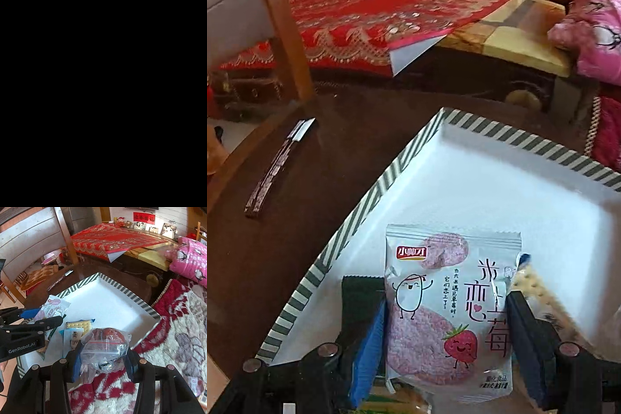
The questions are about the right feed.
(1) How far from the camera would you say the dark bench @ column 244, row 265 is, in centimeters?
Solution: 20.8 cm
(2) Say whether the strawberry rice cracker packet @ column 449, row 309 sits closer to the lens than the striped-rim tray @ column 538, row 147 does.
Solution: Yes
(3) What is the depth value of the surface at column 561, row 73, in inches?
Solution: 15.2 in
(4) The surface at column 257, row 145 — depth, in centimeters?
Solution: 29.9 cm
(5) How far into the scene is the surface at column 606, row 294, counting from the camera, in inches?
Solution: 6.4 in
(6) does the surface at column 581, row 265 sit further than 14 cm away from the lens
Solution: Yes
